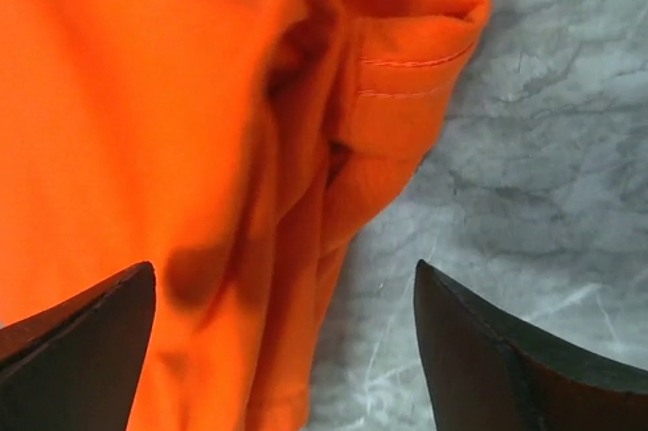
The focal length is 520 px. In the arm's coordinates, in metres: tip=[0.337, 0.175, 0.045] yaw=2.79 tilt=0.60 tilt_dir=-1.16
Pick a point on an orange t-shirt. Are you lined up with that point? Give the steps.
Orange t-shirt: pixel (193, 86)
Spot straight below the gripper: (281, 277)
Offset right in the picture ≈ -0.015 m
Offset up in the picture ≈ 0.056 m
Picture right, in the arm's axes = (cos(yaw), sin(yaw)) = (cos(2.79), sin(2.79)) = (-0.939, 0.344)
Picture up, in the arm's axes = (-sin(yaw), cos(yaw)) = (-0.344, -0.939)
Move = offset right · picture right + offset up · picture up = -0.015 · (-0.939, 0.344) + 0.056 · (-0.344, -0.939) = (-0.005, -0.058) m
Target = tip + move = (0.337, 0.175) + (-0.005, -0.058) = (0.332, 0.117) m
Length of the move = √((-0.005)² + (-0.058)²) = 0.058 m
Lined up (within 0.02 m)? 0.058 ≥ 0.02, so no
